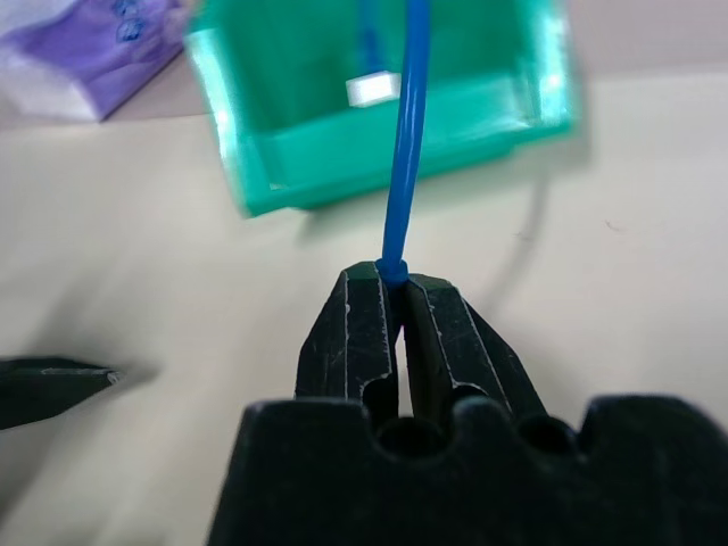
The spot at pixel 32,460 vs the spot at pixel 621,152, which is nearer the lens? The spot at pixel 32,460.
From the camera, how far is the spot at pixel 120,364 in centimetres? 16.9 cm.
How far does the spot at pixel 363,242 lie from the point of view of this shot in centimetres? 18.4 cm.
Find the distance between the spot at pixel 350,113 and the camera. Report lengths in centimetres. 16.0 cm.
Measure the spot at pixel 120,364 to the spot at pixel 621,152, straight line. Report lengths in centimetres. 21.8 cm.
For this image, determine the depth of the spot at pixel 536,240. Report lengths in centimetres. 16.7 cm.
